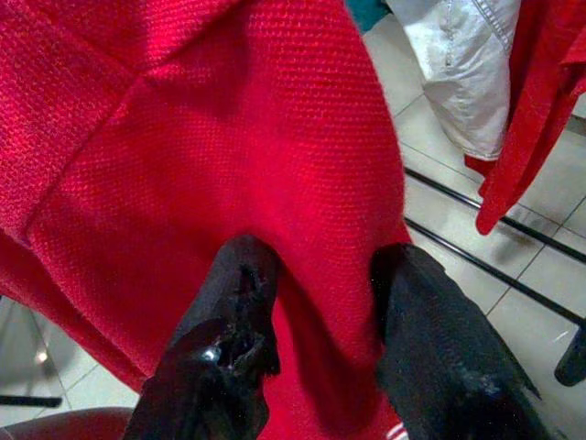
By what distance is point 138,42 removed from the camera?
0.070 meters

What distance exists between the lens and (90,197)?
7.6 centimetres

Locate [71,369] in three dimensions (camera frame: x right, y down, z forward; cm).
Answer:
(-55.0, 38.3, 91.3)

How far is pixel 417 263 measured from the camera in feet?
0.245

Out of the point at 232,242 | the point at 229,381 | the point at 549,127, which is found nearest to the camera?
the point at 229,381

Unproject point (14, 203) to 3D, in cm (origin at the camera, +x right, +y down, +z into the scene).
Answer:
(-5.5, -0.2, 7.3)

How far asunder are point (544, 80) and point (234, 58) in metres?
0.516

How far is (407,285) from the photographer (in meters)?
0.072

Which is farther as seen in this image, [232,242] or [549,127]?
[549,127]

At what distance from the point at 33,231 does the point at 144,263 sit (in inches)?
0.99

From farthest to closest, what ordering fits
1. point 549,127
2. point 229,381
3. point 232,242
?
1. point 549,127
2. point 232,242
3. point 229,381

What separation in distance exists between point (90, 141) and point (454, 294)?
3.04 inches

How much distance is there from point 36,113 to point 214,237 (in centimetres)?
4.8

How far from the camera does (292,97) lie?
66mm

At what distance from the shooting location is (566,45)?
40.4 centimetres

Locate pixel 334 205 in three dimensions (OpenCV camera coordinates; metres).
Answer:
(0.008, -0.002, 0.073)

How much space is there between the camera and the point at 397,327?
7.2cm

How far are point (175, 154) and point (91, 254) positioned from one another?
0.029 metres

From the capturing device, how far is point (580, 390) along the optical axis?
67.8cm

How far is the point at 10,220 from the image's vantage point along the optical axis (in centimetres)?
7.4

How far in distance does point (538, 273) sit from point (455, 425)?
92.0 centimetres

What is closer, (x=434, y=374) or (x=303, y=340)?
(x=434, y=374)

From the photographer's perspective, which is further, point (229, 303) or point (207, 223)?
point (207, 223)
